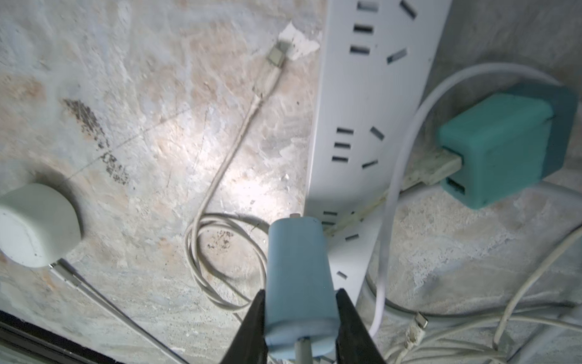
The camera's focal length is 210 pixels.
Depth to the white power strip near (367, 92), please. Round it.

Approx. 9 cm.

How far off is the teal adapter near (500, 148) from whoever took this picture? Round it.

Approx. 9 cm.

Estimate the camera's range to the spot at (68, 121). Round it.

Approx. 15 cm.

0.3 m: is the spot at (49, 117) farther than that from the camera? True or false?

False.

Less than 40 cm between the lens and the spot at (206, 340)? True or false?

True.

